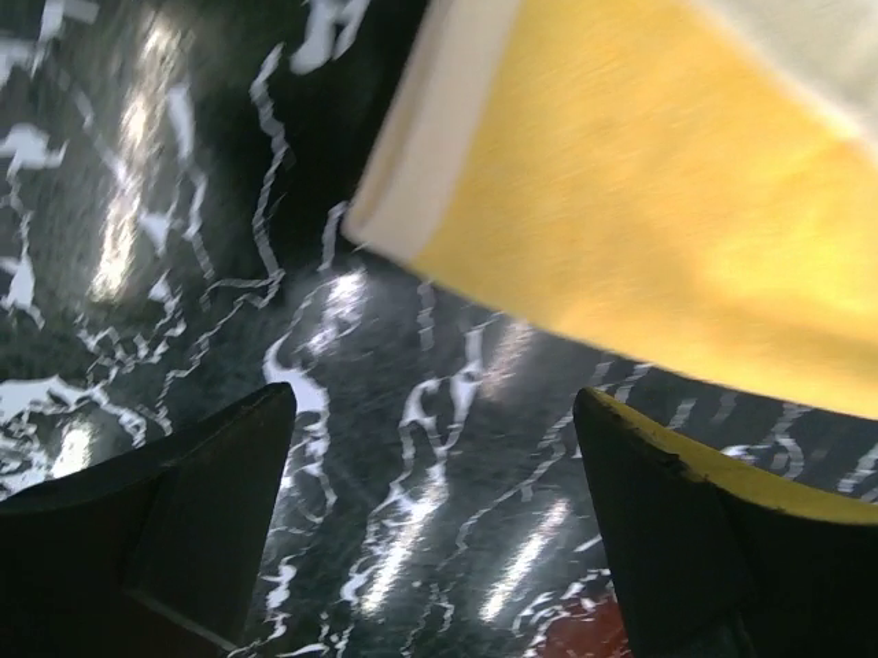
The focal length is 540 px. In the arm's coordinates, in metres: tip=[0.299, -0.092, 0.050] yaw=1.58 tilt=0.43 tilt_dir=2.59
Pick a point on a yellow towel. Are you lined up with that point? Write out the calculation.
Yellow towel: pixel (641, 177)
Where the gripper would land: (405, 328)
Gap right in the picture ≈ 0.074 m
Gap up in the picture ≈ 0.052 m
Picture right, in the arm's axes = (cos(yaw), sin(yaw)) = (cos(1.58), sin(1.58)) = (-0.009, 1.000)
Picture up, in the arm's axes = (-sin(yaw), cos(yaw)) = (-1.000, -0.009)
Move = gap right × picture right + gap up × picture up = 0.074 × (-0.009, 1.000) + 0.052 × (-1.000, -0.009) = (-0.053, 0.074) m
New position = tip + move = (0.299, -0.092) + (-0.053, 0.074) = (0.246, -0.018) m
Length of the move = √((-0.053)² + 0.074²) = 0.091 m
Lined up (within 0.02 m)? 0.091 ≥ 0.02, so no
